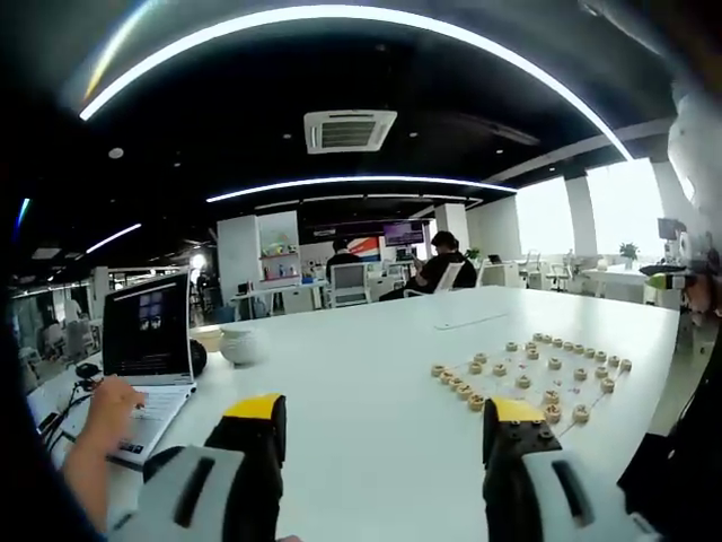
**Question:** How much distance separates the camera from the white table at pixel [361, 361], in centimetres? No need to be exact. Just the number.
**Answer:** 49

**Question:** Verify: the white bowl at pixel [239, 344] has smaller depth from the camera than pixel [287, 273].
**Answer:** yep

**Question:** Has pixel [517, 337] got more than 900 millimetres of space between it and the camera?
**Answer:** nope

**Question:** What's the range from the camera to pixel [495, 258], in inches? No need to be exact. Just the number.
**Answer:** 161

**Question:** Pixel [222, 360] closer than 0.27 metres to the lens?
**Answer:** nope

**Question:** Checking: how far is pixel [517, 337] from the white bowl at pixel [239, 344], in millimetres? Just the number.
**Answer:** 667

